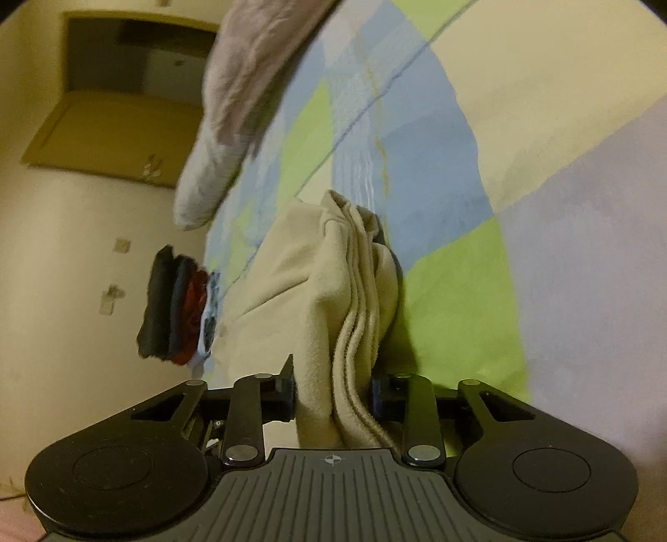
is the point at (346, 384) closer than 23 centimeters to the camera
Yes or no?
yes
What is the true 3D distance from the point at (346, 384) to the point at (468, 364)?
around 5 centimeters
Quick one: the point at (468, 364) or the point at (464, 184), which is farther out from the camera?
the point at (464, 184)
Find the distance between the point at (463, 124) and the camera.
around 14 centimeters
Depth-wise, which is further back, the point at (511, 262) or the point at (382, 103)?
the point at (382, 103)
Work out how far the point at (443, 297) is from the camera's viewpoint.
around 14 centimeters
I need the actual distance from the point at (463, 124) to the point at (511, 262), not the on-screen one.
around 9 centimeters
